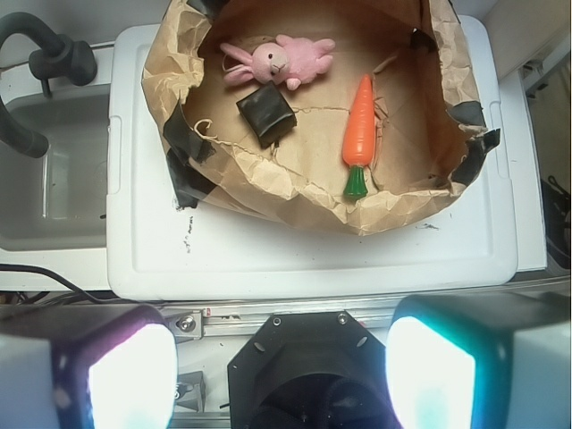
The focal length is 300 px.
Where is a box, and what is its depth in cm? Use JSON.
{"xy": [265, 115], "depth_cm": 27.1}
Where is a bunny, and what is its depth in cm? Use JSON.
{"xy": [281, 61], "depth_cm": 27.0}
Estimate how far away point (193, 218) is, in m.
0.297
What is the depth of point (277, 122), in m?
0.271
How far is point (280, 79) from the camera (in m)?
0.284
